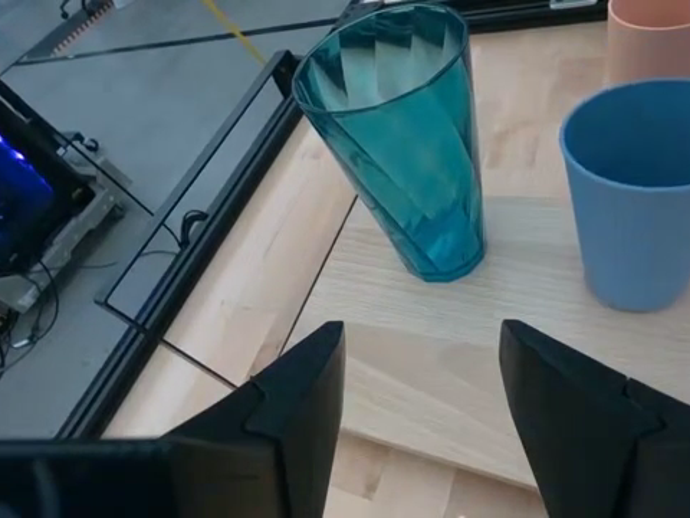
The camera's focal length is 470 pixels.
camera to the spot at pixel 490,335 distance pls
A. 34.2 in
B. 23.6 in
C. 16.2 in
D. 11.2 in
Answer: D
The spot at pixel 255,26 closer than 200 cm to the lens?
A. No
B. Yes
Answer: A
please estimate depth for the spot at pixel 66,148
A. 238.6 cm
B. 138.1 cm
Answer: A
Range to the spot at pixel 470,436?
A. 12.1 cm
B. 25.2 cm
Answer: B
